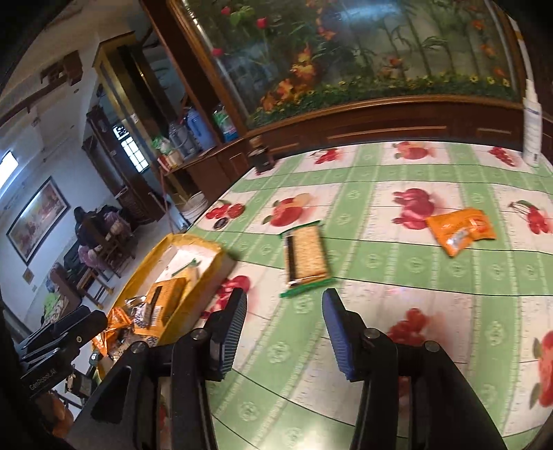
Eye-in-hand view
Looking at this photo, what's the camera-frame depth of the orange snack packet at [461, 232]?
17 centimeters
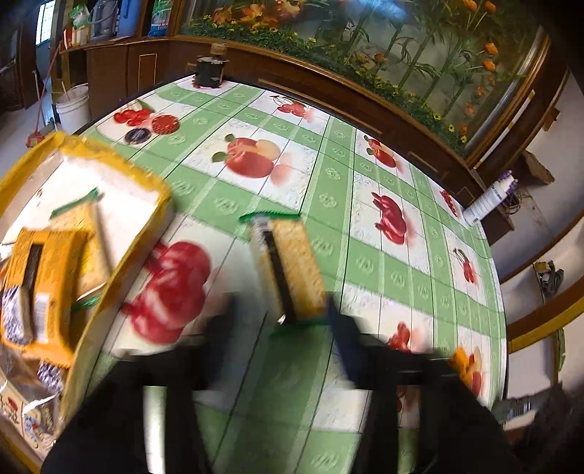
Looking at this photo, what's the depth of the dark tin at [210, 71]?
32 centimeters
